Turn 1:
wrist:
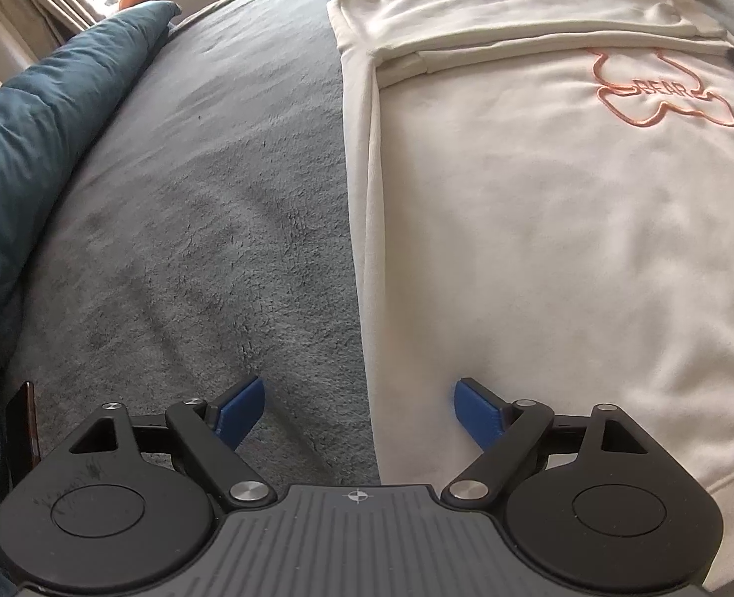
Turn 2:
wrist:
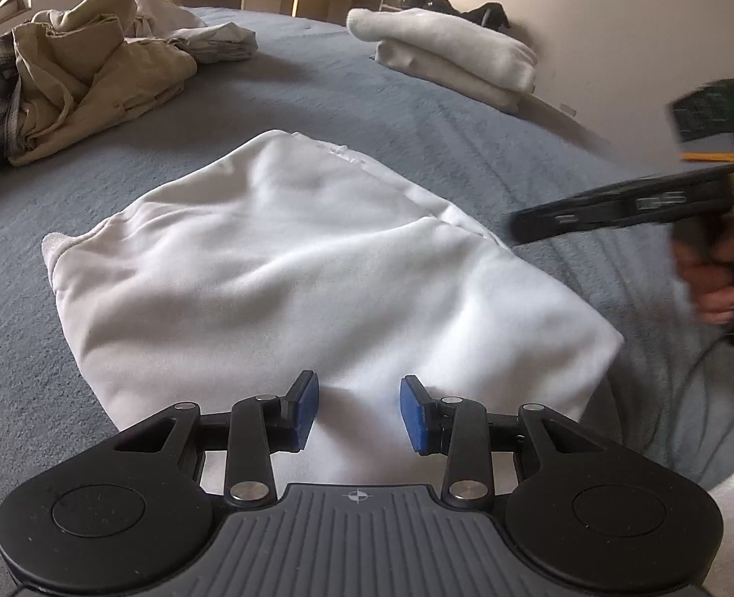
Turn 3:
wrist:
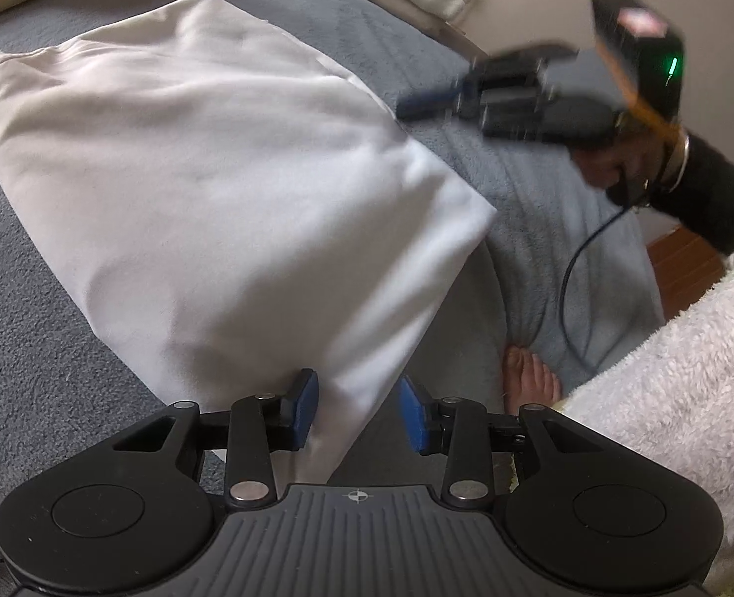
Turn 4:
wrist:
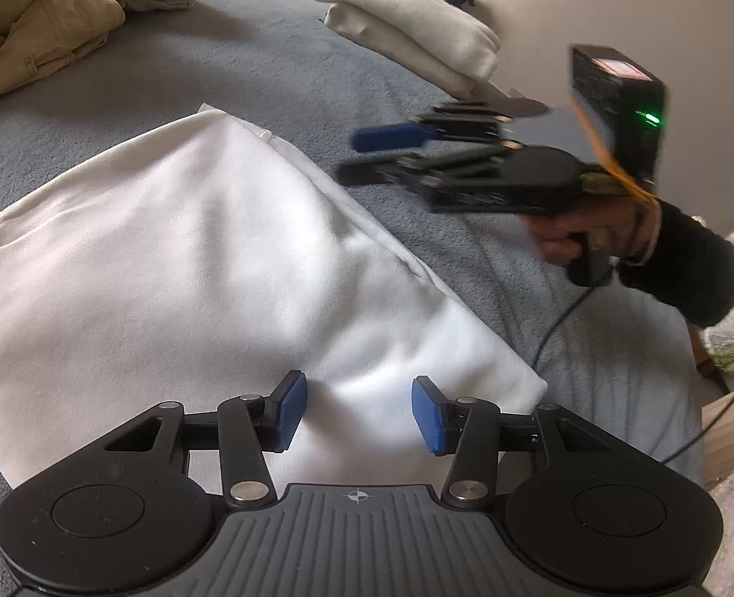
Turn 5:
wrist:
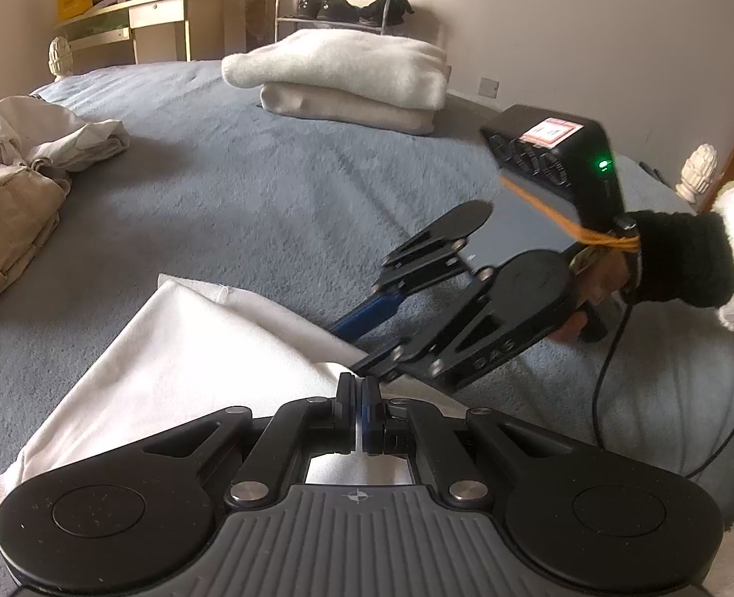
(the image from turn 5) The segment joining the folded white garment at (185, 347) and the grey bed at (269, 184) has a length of 0.210 m.
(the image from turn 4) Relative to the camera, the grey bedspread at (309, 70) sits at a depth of 0.342 m.
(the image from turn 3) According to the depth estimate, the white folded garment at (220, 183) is 0.150 m from the camera.
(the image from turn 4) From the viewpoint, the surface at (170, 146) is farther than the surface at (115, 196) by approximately 0.025 m.
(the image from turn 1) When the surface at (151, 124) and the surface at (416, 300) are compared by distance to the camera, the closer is the surface at (416, 300).
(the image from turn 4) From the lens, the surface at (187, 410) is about 0.131 m away.
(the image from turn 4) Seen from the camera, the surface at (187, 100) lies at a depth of 0.244 m.
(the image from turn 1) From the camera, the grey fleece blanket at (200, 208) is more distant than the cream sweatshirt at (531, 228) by 0.087 m.
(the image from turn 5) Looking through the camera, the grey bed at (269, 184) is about 0.356 m away.
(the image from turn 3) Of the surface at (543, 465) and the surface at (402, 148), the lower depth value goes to the surface at (543, 465).
